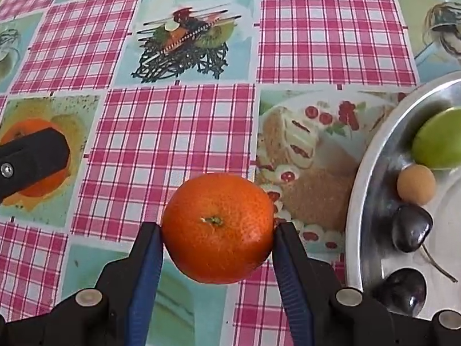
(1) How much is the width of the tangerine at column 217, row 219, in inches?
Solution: Maybe 1.5 inches.
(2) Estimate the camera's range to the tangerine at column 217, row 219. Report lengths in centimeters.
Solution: 10.8 centimeters.
